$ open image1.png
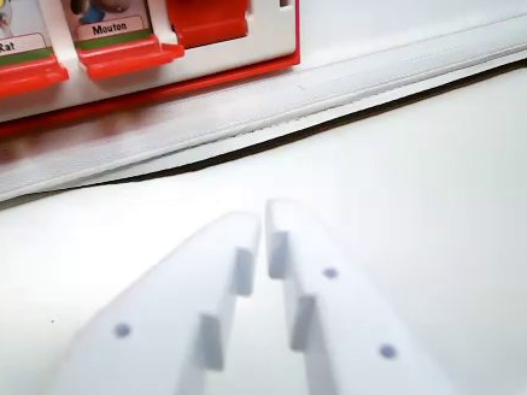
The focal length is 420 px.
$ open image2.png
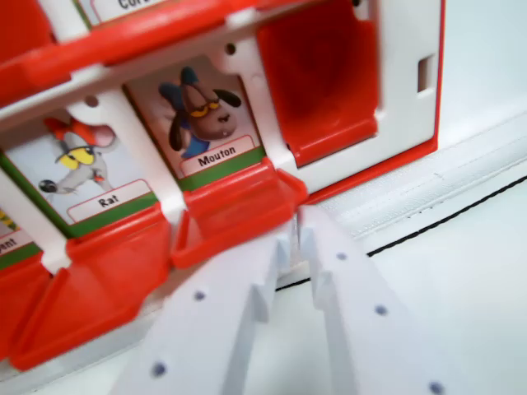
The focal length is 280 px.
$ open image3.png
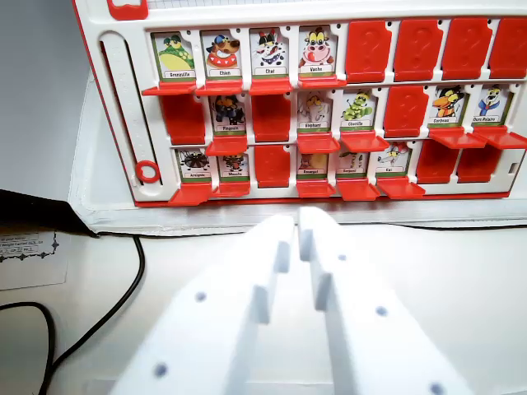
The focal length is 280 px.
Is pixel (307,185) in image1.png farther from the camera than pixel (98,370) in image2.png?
yes

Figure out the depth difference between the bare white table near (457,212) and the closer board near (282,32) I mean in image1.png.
roughly 3.3 cm

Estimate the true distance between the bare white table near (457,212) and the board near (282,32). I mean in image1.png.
roughly 10.3 cm

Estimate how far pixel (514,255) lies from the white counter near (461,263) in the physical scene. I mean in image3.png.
roughly 4.7 cm

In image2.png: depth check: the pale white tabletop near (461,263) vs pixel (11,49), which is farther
the pale white tabletop near (461,263)

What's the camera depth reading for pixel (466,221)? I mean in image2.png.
roughly 10.8 cm

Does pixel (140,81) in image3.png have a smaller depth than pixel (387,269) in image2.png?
no

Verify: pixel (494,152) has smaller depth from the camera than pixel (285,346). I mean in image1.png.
no

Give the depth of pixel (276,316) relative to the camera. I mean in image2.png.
roughly 10.0 cm

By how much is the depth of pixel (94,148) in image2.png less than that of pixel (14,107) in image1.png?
4.8 cm

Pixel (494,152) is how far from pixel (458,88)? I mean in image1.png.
roughly 3.5 cm

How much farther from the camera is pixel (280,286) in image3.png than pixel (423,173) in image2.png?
15.0 cm

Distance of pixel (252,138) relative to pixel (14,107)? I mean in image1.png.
roughly 8.3 cm

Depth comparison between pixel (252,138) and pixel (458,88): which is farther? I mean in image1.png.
pixel (458,88)

